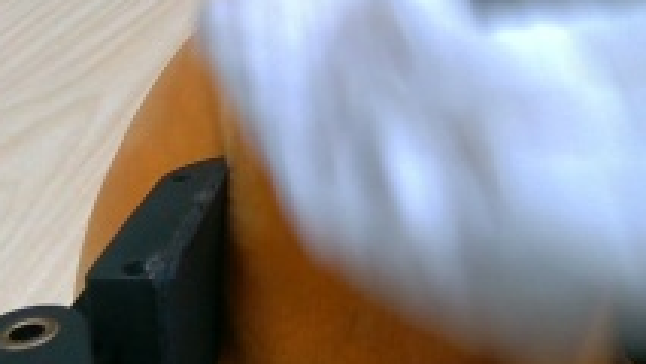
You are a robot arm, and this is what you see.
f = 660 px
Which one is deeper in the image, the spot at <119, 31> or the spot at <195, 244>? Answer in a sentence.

The spot at <119, 31> is farther.

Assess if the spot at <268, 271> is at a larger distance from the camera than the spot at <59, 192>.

no

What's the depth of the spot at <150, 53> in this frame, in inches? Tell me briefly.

Roughly 11.9 in from the viewpoint.

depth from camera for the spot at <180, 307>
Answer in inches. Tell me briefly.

Roughly 2.9 in from the viewpoint.

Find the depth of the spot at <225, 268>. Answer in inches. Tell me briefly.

3.6 in.

